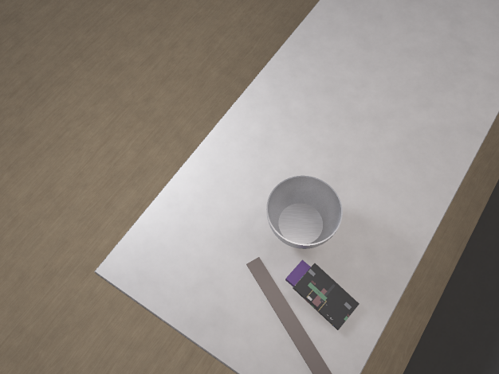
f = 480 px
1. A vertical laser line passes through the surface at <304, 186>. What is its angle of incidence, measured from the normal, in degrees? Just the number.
74
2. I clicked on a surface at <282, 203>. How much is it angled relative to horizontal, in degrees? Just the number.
60
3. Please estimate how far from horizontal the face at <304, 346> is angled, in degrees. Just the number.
0
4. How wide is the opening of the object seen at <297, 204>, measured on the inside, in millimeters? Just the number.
157
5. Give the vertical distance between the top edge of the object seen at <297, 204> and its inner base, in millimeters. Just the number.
81
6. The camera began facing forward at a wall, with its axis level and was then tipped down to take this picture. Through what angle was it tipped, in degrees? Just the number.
64
